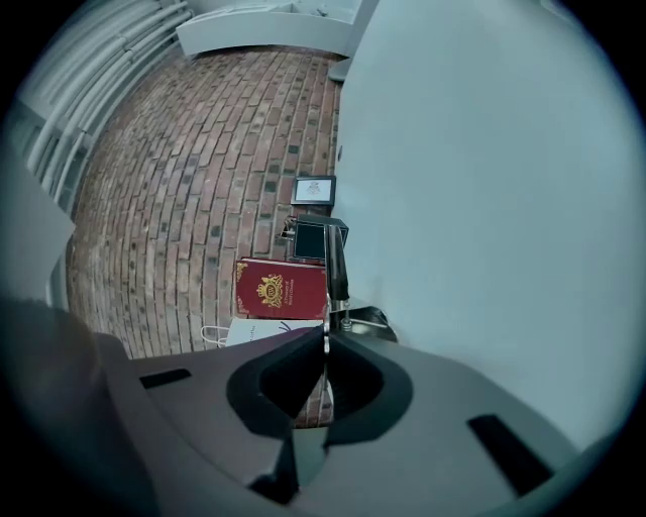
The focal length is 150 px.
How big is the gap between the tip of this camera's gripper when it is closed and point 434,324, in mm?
103

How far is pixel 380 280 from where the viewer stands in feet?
0.66

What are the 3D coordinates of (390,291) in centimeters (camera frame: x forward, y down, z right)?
(17.6, 4.3, 8.1)

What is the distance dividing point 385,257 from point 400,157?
13.9cm

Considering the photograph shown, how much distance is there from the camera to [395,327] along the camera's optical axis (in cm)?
15.5

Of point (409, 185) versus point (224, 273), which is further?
point (224, 273)

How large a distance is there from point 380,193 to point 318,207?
0.33 meters

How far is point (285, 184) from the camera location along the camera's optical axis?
0.51m

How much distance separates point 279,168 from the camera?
505 mm

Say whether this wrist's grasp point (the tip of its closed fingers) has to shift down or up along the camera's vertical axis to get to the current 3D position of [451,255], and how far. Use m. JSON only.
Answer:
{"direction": "up", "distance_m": 0.053}

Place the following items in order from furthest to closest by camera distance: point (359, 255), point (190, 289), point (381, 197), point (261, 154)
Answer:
point (261, 154), point (190, 289), point (359, 255), point (381, 197)

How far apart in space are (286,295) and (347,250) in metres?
0.21

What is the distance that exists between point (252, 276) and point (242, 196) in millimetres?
295

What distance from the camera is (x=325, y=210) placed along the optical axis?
0.53 meters

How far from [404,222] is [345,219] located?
20.8 centimetres

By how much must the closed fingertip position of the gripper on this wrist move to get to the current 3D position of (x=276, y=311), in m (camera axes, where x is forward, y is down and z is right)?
(0.311, 0.108, -0.132)

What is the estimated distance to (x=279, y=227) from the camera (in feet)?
1.64

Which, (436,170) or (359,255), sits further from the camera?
(359,255)

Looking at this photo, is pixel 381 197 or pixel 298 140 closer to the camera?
pixel 381 197

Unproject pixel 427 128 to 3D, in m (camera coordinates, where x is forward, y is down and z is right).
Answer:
(0.120, -0.141, 0.115)

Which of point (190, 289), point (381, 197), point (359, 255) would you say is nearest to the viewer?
point (381, 197)

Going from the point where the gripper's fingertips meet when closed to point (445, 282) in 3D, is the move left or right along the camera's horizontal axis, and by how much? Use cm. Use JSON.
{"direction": "right", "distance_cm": 10.7}

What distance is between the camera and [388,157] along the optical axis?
199mm

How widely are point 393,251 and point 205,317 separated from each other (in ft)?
2.00

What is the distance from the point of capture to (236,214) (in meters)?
0.47

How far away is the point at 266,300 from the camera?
405 mm

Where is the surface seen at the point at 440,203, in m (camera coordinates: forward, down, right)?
(0.115, -0.048, 0.106)
